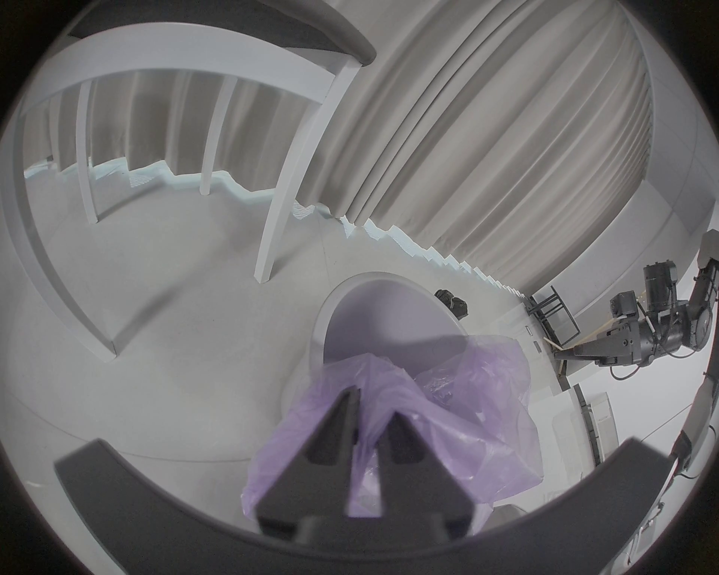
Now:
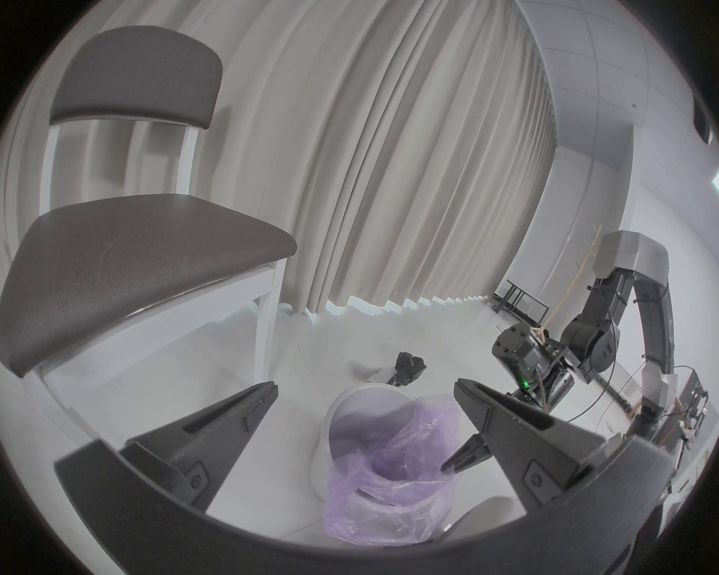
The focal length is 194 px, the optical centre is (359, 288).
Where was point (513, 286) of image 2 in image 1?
[555, 295]
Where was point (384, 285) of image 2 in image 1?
[432, 227]
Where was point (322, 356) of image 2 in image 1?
[348, 268]
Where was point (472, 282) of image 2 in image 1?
[517, 271]
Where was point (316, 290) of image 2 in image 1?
[359, 201]
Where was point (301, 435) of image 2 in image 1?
[292, 339]
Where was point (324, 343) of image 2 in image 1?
[353, 257]
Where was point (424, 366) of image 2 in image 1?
[465, 313]
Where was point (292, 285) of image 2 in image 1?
[337, 185]
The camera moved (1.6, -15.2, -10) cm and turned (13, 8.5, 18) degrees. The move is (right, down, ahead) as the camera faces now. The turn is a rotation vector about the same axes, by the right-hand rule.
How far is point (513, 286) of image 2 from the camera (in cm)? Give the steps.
In image 1: (555, 295)
Lens distortion: too large to triangulate
Depth by eye ≈ 206.5 cm
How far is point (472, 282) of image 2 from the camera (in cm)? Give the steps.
In image 1: (517, 271)
Lens distortion: too large to triangulate
Depth by eye ≈ 189.6 cm
